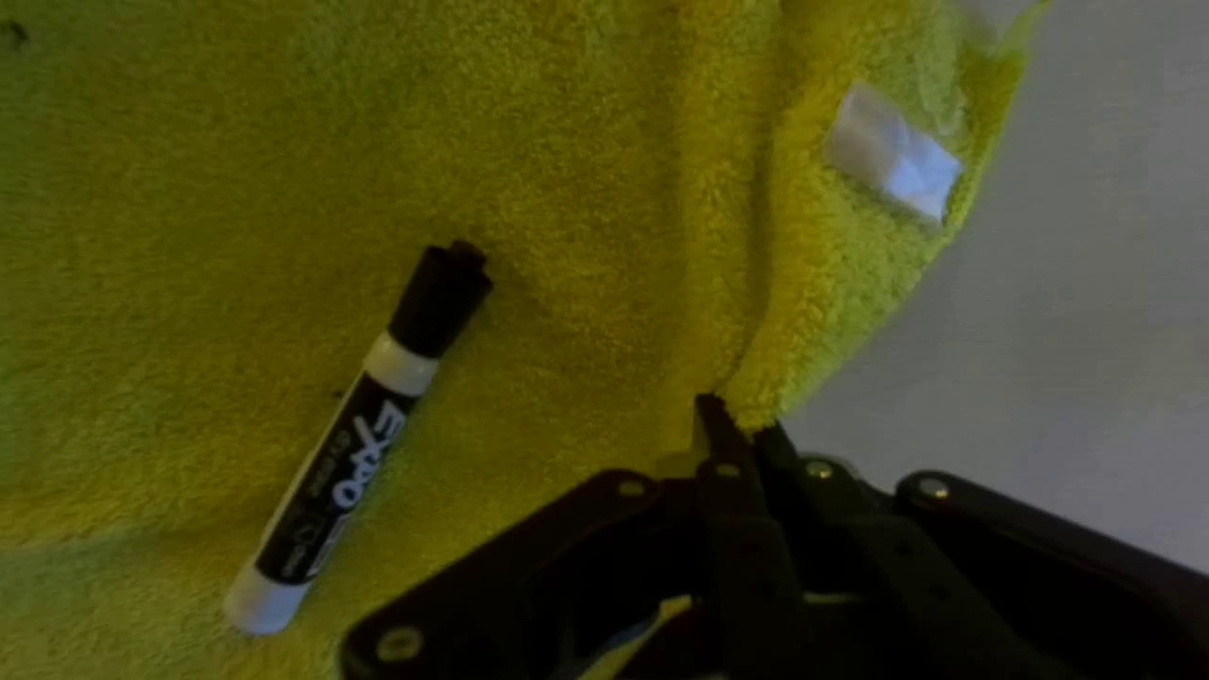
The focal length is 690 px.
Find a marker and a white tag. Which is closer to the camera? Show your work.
Marker: pixel (349, 453), depth ≈ 17.2 cm
White tag: pixel (893, 156), depth ≈ 14.5 cm
Comparison: 14.5 < 17.2
Closer: white tag
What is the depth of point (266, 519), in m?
0.188
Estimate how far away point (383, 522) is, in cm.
19.1
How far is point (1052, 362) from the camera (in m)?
0.192
